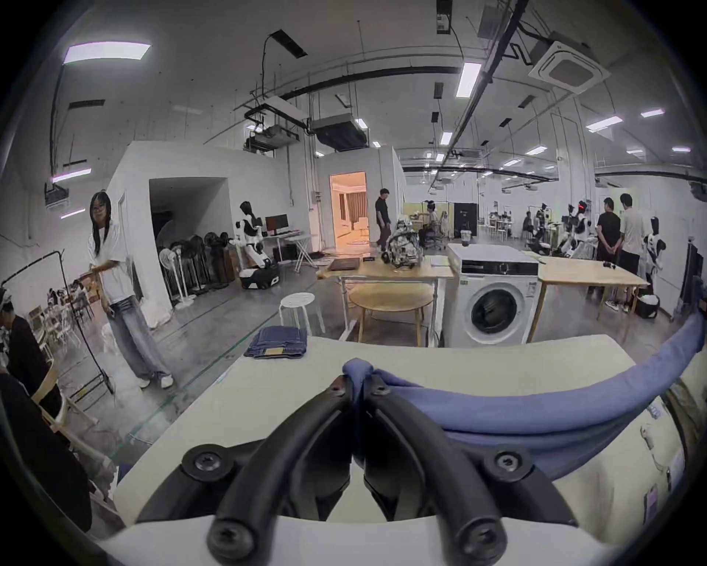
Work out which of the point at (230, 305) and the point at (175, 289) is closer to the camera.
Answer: It's the point at (230, 305).
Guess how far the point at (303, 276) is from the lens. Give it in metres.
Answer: The camera is 4.14 metres from the point at (303, 276).
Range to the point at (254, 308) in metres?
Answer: Roughly 2.82 metres.
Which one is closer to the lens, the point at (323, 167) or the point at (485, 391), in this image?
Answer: The point at (485, 391) is in front.
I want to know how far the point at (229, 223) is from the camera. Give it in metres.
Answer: It's roughly 4.06 metres from the lens.
